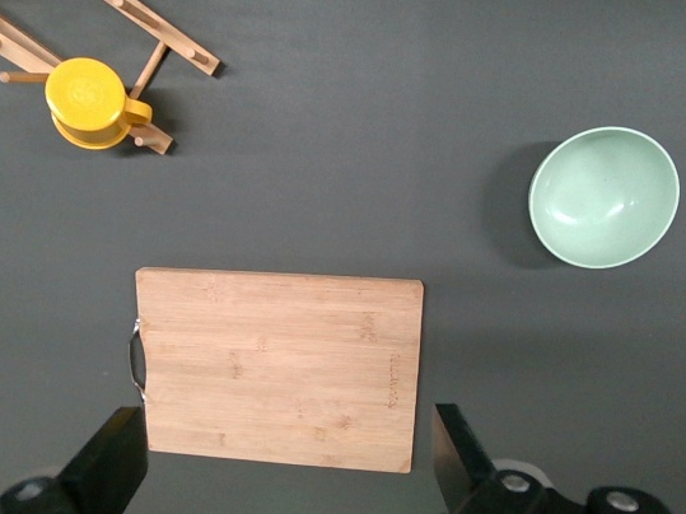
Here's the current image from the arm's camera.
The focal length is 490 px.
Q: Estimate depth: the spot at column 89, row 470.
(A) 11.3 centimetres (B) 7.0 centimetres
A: A
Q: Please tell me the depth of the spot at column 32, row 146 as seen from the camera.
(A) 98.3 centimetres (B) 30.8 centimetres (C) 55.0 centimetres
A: C
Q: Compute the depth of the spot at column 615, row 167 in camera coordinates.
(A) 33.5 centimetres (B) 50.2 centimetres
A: B
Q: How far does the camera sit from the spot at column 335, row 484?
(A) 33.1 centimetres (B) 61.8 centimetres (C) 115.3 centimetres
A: B
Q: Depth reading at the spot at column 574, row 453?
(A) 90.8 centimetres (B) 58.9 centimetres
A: B
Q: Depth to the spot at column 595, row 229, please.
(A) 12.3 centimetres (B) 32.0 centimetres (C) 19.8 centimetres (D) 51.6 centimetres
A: D
